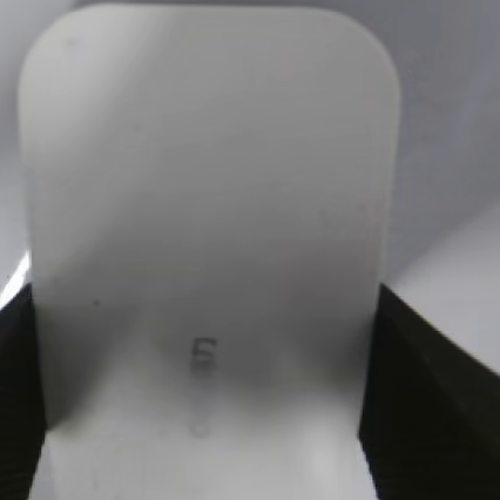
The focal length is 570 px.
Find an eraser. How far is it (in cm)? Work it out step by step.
Position in the image: (204, 208)
Edge pixels: (31, 252), (383, 252)
Apparent size = 383 - 31 = 352 px
True size ≈ 6.2 cm
Distance = focal length * true size / apparent size = 570 * 6.2 / 352 = 10.0 cm
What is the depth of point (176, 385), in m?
0.109
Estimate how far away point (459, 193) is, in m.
0.141
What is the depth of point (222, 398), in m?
0.110
